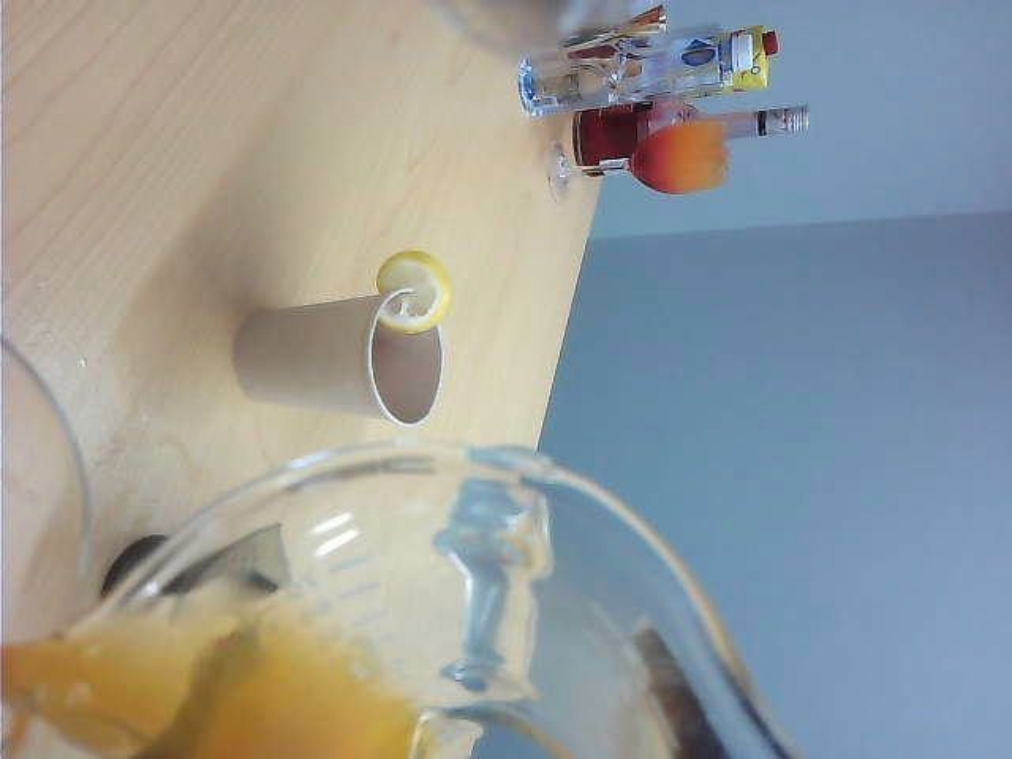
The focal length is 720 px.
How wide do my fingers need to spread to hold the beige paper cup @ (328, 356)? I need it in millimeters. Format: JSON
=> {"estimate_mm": 57}
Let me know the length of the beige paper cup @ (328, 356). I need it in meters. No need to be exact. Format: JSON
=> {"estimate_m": 0.11}
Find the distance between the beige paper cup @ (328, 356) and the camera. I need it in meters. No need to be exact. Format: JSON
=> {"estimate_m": 0.36}
